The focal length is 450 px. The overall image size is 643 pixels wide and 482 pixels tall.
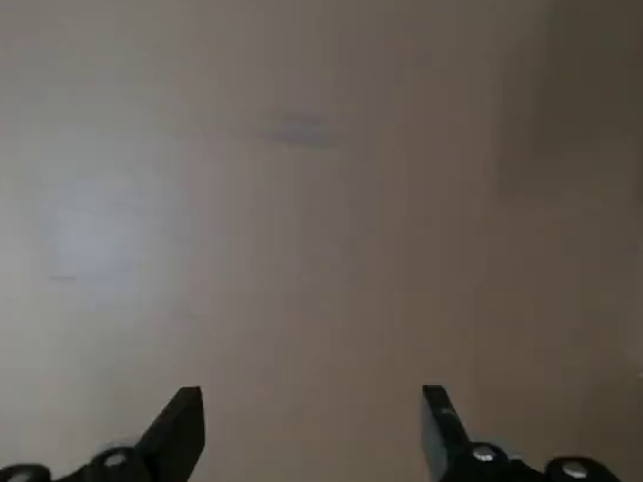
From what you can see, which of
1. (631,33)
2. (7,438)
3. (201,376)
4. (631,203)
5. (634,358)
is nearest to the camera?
(631,33)

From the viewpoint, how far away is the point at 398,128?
0.800 ft

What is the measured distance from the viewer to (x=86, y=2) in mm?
243

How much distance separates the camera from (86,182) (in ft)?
0.945

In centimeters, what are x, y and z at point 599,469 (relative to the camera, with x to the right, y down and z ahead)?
(5.8, 4.8, 9.2)

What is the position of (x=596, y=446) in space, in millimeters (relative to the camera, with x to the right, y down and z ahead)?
(195, 146, 311)

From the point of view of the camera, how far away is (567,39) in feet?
0.699

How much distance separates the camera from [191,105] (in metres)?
0.257

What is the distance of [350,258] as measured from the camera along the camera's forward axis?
11.06 inches

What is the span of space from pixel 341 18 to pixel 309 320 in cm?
18.4

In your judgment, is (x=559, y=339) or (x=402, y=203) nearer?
(x=402, y=203)

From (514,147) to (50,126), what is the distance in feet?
0.885

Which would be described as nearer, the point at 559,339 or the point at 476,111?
the point at 476,111

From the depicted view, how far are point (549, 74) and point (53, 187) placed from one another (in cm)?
29.9

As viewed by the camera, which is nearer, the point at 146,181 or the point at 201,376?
the point at 146,181

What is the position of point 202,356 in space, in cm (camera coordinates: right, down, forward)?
(-8.6, 8.4, 33.3)

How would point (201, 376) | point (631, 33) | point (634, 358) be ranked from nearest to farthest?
point (631, 33), point (634, 358), point (201, 376)

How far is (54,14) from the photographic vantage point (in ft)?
0.814

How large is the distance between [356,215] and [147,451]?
7.19 inches

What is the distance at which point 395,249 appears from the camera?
0.274 meters

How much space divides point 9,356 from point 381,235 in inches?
12.22

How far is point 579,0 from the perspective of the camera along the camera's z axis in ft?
0.675

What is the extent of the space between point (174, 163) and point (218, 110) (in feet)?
0.146
